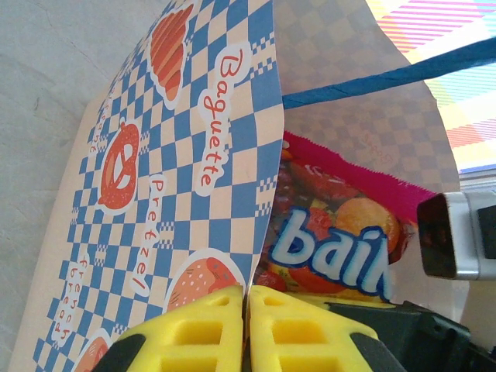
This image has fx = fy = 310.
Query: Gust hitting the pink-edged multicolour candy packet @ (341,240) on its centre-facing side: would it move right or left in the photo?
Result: Right
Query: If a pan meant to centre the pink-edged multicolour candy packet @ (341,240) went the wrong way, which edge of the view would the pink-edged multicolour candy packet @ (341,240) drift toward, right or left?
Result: Right
